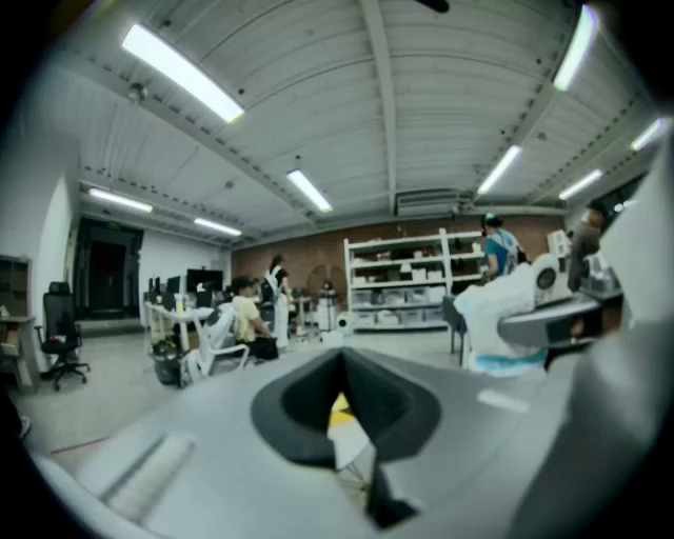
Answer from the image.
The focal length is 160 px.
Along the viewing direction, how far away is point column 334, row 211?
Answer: 374.2 cm
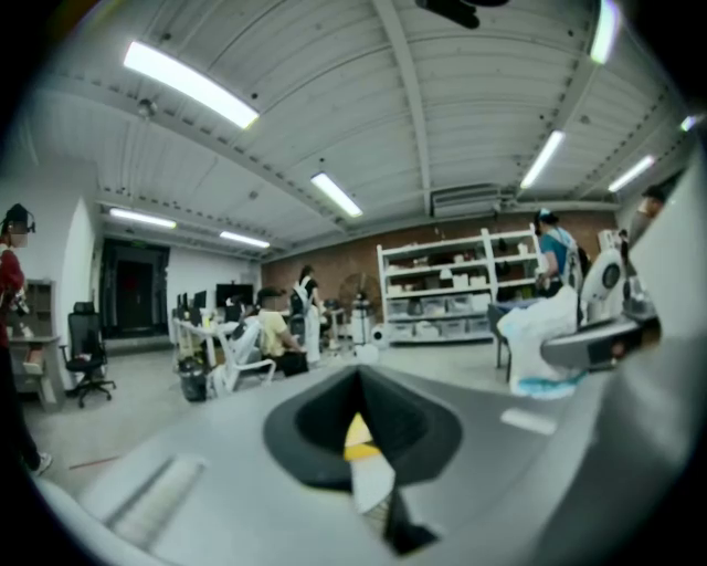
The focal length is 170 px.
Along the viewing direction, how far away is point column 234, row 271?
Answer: 450.8 cm
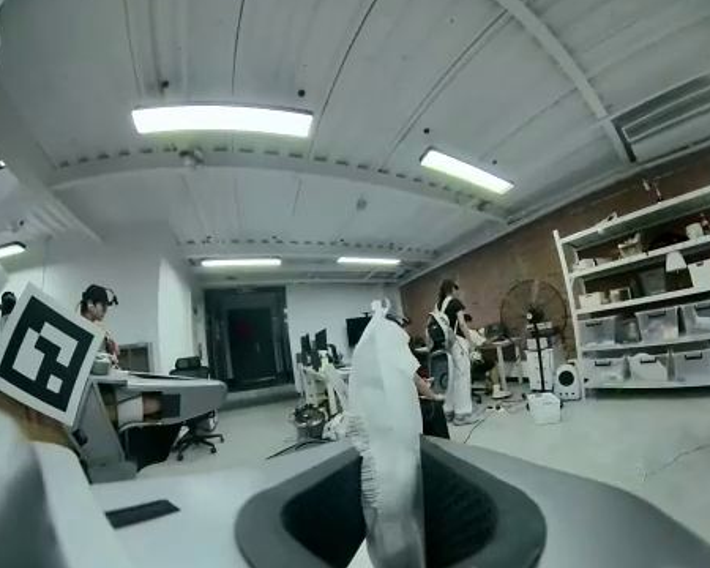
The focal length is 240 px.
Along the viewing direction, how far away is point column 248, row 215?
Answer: 318.8 cm
